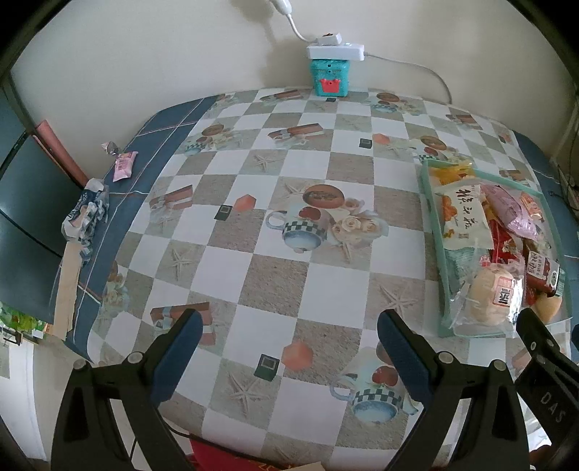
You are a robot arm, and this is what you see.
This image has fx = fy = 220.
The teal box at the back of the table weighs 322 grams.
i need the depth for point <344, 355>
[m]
0.193 m

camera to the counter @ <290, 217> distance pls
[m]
0.272 m

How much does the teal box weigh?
322 grams.

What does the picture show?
A table with a checkered cloth printed with cups and starfish has a tray of packaged items on its right side, a small teal box at the back, and black gripper fingers in the foreground.

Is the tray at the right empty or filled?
The tray is filled with packaged items.

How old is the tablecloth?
Can't tell from the photo.

